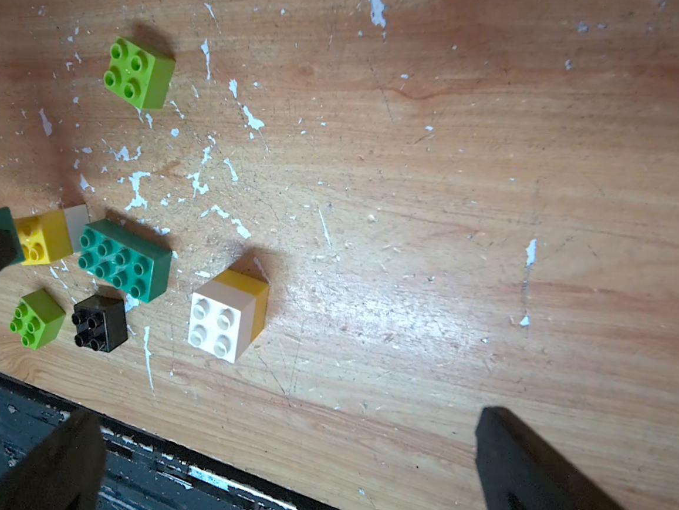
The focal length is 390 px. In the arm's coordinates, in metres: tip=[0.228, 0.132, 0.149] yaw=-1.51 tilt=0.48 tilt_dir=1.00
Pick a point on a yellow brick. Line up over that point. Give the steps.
Yellow brick: at (44, 235)
Going straight down, the gripper lands at: (387, 259)
Offset right in the picture ≈ -0.225 m
Offset up in the picture ≈ -0.002 m
Picture right, in the arm's axes = (cos(yaw), sin(yaw)) = (cos(-1.51), sin(-1.51)) = (0.061, -0.998)
Picture up, in the arm's axes = (-sin(yaw), cos(yaw)) = (0.998, 0.061)
Move = offset right × picture right + offset up × picture up = -0.225 × (0.061, -0.998) + (-0.002) × (0.998, 0.061) = (-0.016, 0.224) m
Target = tip + move = (0.228, 0.132) + (-0.016, 0.224) = (0.212, 0.356) m
Distance to move = √((-0.016)² + 0.224²) = 0.225 m
Lined up already (within 0.02 m)? 0.225 ≥ 0.02, so no
